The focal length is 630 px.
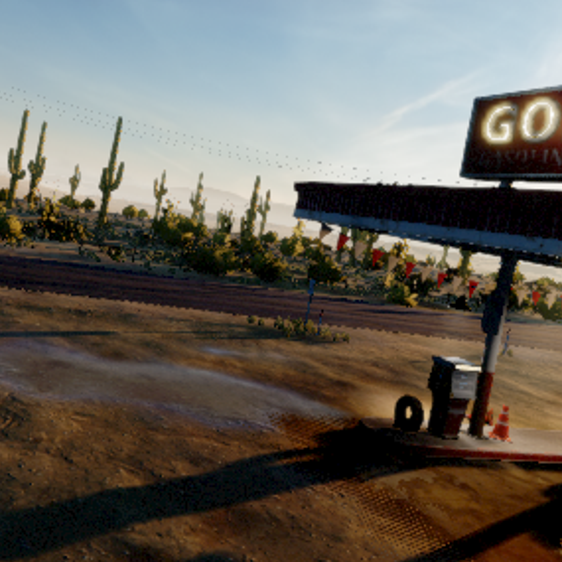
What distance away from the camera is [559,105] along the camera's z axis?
36.3 feet

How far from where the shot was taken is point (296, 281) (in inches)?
1588

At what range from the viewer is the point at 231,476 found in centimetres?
959

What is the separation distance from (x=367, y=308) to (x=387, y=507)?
75.5ft

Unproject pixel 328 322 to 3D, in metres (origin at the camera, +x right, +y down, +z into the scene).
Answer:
(1.66, 1.55, 25.25)

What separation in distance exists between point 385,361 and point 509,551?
11144 millimetres

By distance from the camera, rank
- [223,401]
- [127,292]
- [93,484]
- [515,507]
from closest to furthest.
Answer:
[93,484], [515,507], [223,401], [127,292]

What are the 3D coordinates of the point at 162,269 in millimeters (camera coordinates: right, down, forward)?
(-6431, -642, 33172)

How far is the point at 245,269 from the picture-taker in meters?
39.7

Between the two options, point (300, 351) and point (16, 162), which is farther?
point (16, 162)

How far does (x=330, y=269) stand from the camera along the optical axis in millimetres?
39592

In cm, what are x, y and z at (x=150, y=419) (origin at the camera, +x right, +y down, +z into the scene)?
(-235, 242, 1115)

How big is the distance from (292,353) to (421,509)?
892 cm

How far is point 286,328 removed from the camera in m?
20.9

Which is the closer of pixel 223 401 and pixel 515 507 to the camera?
pixel 515 507

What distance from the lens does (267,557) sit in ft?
25.1

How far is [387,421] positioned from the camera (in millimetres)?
13817

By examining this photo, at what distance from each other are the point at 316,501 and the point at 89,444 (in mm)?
3417

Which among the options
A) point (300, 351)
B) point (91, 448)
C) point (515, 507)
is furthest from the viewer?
point (300, 351)

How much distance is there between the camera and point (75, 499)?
25.3ft

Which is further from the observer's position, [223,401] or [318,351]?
[318,351]

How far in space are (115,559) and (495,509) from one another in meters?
6.50

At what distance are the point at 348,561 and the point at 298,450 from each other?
11.4ft
